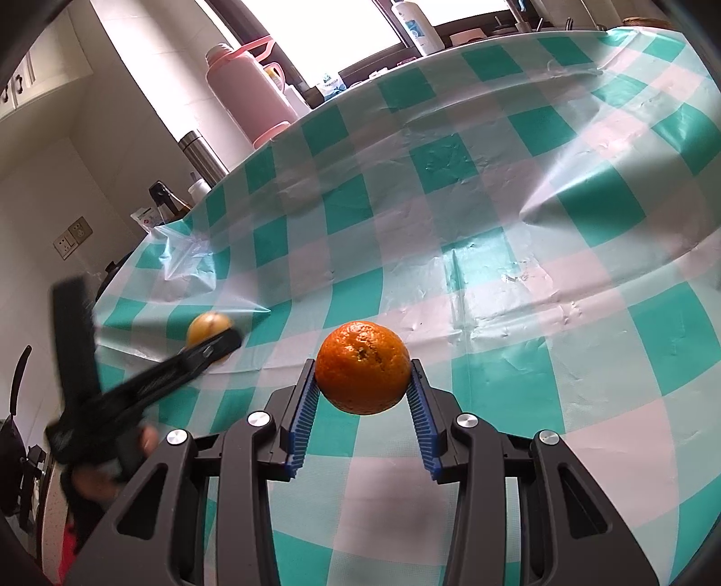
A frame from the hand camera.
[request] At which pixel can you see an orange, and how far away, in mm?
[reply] x=363, y=368, 97 mm
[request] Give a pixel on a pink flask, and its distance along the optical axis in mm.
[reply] x=246, y=97, 446 mm
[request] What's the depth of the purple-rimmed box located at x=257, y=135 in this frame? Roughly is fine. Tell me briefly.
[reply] I can't answer that: there isn't a purple-rimmed box in the photo.
